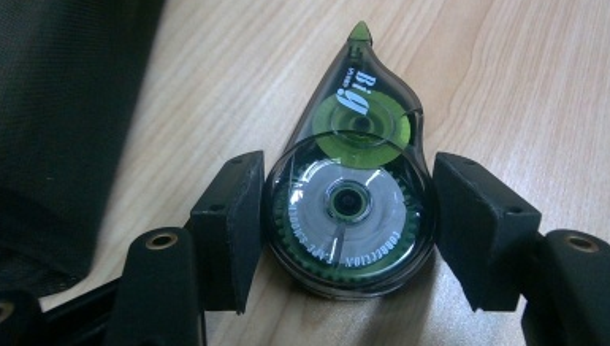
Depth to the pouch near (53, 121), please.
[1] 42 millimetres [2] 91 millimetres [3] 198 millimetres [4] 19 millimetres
[2] 91 millimetres
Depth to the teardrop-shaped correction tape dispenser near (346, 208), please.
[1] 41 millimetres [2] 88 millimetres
[2] 88 millimetres
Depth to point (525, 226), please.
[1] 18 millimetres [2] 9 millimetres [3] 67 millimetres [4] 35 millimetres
[3] 67 millimetres
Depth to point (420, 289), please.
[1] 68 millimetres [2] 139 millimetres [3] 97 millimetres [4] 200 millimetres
[3] 97 millimetres
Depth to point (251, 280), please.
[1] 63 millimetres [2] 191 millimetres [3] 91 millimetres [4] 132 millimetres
[3] 91 millimetres
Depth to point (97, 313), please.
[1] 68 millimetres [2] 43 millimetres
[1] 68 millimetres
